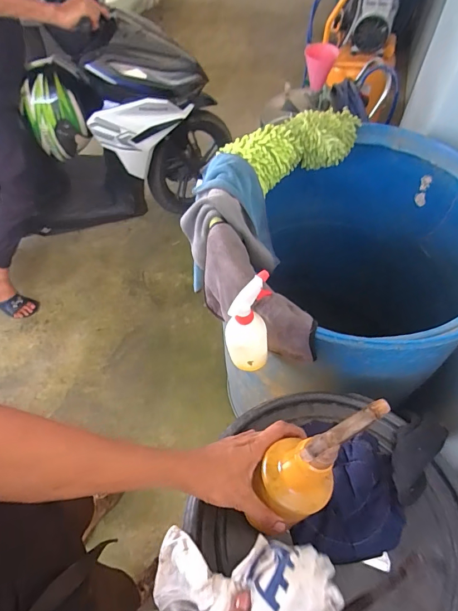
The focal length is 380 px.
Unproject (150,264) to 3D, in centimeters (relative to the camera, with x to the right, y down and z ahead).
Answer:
(-37.4, -19.5, 183.3)

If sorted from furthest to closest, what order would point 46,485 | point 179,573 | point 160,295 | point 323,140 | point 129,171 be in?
point 160,295
point 129,171
point 323,140
point 179,573
point 46,485

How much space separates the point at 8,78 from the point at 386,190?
1.192 metres

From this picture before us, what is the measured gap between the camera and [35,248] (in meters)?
1.839

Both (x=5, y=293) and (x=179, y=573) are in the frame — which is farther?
(x=5, y=293)

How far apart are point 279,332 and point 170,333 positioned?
1030 mm

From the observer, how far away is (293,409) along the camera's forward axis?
2.145 feet

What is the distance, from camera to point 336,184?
3.436 feet

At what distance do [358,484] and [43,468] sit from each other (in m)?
0.464

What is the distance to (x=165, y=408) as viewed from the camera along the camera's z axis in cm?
147.5

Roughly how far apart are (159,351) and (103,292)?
396 mm

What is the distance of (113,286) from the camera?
69.41 inches

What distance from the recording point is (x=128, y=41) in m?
1.217

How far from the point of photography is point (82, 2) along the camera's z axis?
0.988 metres

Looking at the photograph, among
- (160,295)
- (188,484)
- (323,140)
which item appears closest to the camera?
(188,484)

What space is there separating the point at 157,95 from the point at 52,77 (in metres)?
0.370

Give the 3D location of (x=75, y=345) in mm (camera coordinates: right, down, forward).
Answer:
(-641, 165, 1600)

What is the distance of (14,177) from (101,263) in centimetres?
58.5

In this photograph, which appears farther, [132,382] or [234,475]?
[132,382]

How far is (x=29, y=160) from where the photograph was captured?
130.3 centimetres

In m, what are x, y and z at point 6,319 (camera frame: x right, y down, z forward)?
(-0.963, 0.060, 1.658)

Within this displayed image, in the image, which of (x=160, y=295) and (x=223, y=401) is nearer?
(x=223, y=401)

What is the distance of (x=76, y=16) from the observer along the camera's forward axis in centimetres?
99.3
